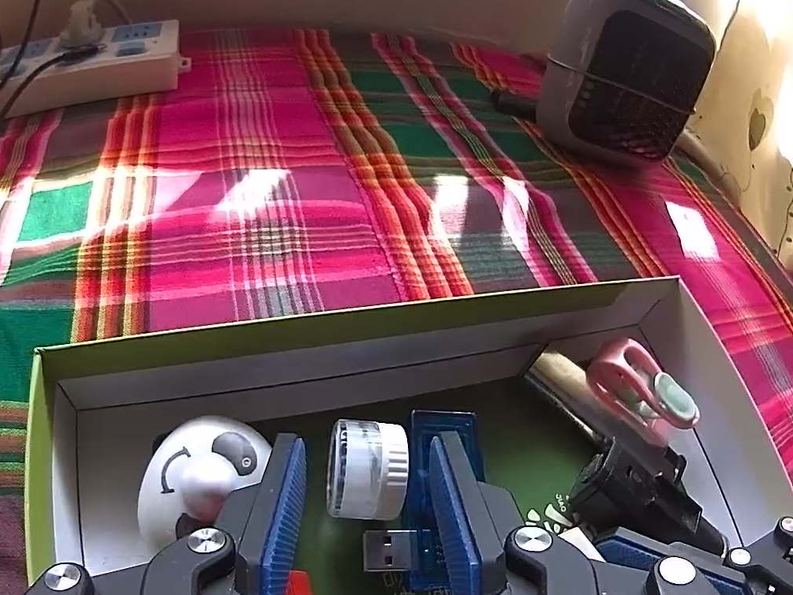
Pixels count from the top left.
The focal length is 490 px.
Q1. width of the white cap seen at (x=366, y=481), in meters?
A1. Around 0.020 m, I'd say.

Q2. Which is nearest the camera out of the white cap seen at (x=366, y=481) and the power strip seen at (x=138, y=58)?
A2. The white cap, by the look of it.

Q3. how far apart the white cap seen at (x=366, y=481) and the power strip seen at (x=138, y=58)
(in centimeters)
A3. The distance is about 27.1 cm.

